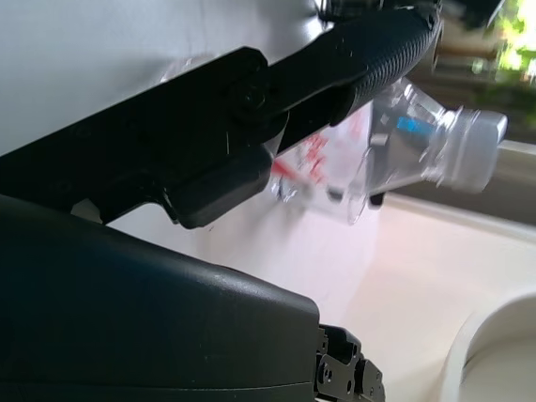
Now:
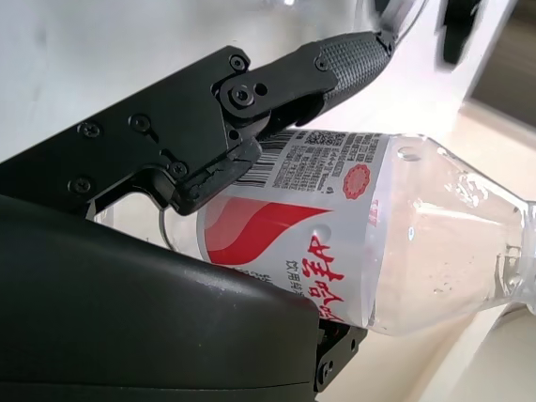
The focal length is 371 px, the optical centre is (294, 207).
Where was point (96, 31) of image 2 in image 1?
[211, 253]
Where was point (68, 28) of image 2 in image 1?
[201, 257]
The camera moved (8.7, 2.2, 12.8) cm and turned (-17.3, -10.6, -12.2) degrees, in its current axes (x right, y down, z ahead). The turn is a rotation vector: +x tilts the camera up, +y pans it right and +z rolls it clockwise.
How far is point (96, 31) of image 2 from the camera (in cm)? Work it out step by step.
Match in image 1: (211, 253)
Lens distortion: small
Corrected for the turn = (211, 253) rotated by (17.3, 10.6, 12.2) degrees = (285, 130)
Parallax in x = 285 - 96 = 189 px
Pixels from centre = 285 - 294 = -9 px
Depth = (focal length × move right - pixels from centre × move ahead) / parallax = (371 × 8.7 - (-9) × 12.8) / 189 = (3227.7 - (-115.2)) / 189 = 3342.9 / 189 = 17.7 cm
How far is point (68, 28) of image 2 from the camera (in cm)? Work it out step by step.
Match in image 1: (201, 257)
Lens distortion: small
Corrected for the turn = (201, 257) rotated by (17.3, 10.6, 12.2) degrees = (274, 131)
Parallax in x = 274 - 68 = 206 px
Pixels from centre = 274 - 294 = -20 px
Depth = (focal length × move right - pixels from centre × move ahead) / parallax = (371 × 8.7 - (-20) × 12.8) / 206 = (3227.7 - (-256)) / 206 = 3483.7 / 206 = 16.9 cm
